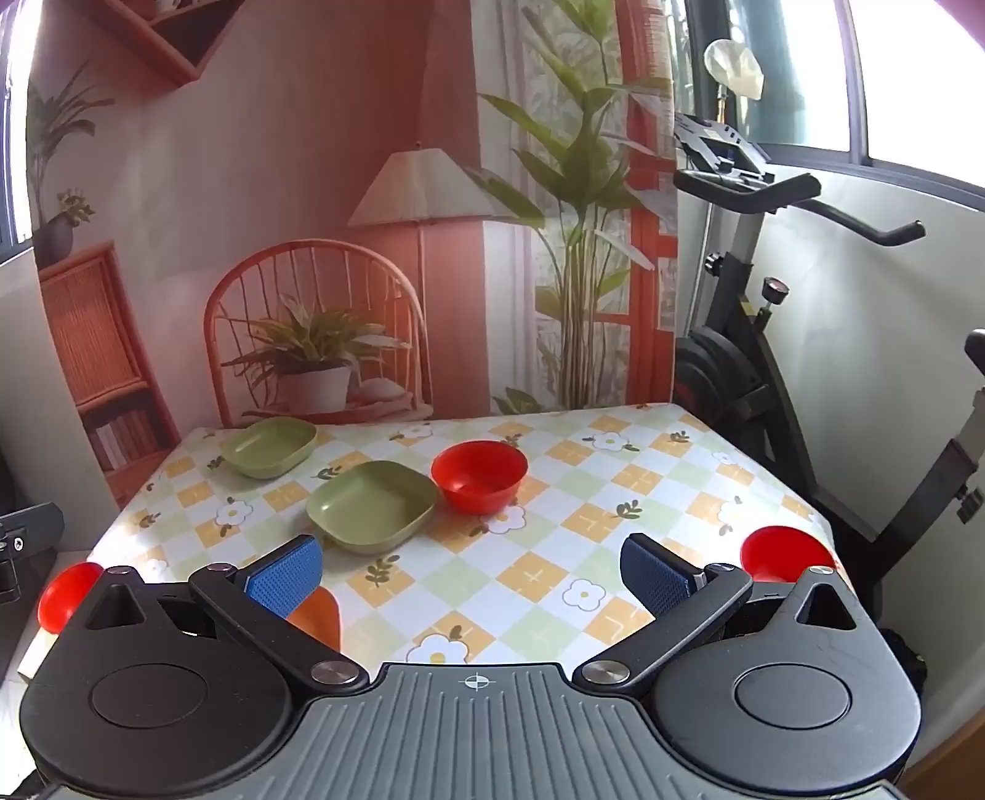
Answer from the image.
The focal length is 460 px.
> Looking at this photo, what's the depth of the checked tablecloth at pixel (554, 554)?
Maybe 53.7cm.
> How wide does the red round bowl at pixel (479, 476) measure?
Close to 12.6cm.
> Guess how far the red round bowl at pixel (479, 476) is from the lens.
Depth: 66.2cm.
